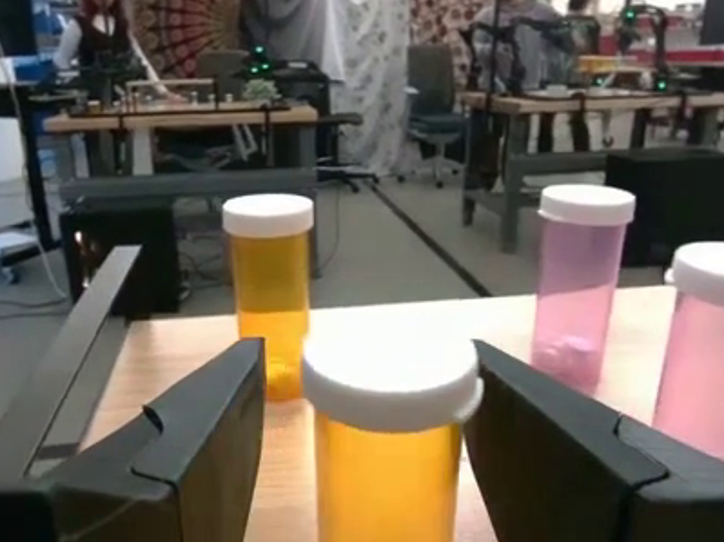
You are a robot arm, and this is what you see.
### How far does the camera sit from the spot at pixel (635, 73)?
Somewhere near 10.9 feet.

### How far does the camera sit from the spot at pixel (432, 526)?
Somewhere near 0.3 feet.

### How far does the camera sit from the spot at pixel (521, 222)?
Somewhere near 12.3 feet.

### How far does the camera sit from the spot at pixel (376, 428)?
Somewhere near 0.3 feet.

